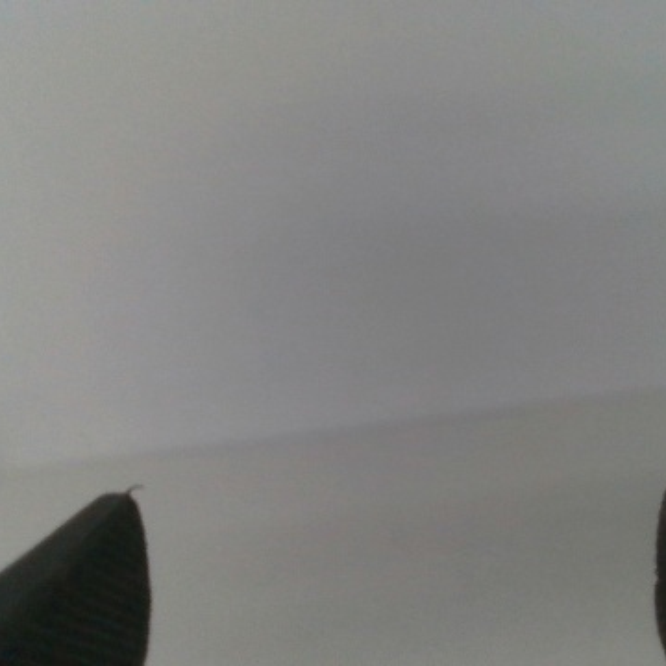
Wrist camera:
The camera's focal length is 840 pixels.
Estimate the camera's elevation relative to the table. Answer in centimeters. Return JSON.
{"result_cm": 42.6}
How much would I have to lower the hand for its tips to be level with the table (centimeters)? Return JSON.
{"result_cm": 33.8}
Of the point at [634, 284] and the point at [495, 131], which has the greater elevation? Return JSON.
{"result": "point at [495, 131]"}
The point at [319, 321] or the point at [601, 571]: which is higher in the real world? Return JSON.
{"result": "point at [319, 321]"}
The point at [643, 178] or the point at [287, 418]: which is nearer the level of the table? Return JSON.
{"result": "point at [287, 418]"}
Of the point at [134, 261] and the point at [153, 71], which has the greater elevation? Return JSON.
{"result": "point at [153, 71]"}
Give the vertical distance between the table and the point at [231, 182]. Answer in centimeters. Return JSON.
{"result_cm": 22.0}
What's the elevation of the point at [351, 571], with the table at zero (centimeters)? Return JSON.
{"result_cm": 0.0}
